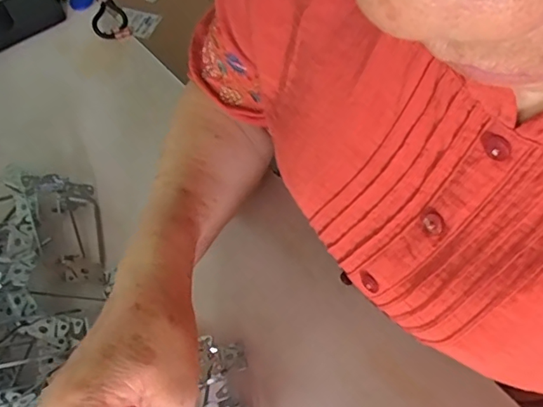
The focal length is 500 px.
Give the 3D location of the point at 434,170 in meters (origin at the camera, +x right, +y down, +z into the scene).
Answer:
(0.087, -0.018, 0.266)

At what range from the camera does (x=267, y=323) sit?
411 millimetres

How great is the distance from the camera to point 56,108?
0.545 metres

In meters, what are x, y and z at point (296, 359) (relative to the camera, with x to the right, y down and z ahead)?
(0.020, 0.123, 0.393)

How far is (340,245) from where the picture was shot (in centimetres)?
32.2

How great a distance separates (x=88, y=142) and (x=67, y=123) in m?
0.034

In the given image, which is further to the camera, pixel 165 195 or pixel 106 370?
pixel 165 195

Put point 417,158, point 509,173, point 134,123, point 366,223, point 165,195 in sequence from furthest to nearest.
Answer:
point 134,123
point 165,195
point 366,223
point 417,158
point 509,173

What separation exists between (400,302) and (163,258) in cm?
14.5

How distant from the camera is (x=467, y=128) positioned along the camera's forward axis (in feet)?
0.795

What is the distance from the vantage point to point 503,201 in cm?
24.4

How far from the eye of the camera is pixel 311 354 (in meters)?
0.394

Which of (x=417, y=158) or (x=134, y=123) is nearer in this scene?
(x=417, y=158)

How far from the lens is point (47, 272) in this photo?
43.2cm

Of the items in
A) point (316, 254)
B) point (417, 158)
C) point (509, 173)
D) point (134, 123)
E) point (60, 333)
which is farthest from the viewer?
point (134, 123)

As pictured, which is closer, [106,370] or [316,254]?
[106,370]

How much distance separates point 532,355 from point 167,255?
0.210 metres

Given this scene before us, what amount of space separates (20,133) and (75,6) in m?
0.185

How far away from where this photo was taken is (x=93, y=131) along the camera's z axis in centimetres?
54.2

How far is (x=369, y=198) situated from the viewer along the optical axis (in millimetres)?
294

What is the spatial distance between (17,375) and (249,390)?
0.576ft

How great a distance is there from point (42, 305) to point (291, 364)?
0.674 feet

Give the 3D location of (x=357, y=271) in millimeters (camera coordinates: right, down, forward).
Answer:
(55, 43, 319)
